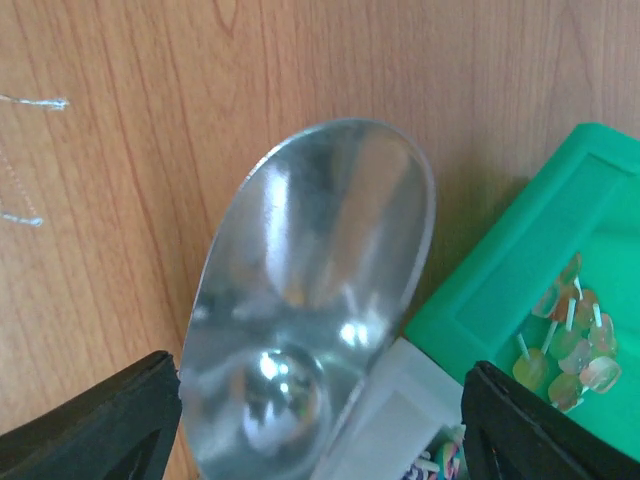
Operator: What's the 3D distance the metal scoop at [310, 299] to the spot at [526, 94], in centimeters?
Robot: 14.2 centimeters
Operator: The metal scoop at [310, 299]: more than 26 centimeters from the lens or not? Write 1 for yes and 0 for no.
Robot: 0
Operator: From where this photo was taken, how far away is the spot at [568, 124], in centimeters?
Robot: 20.0 centimeters
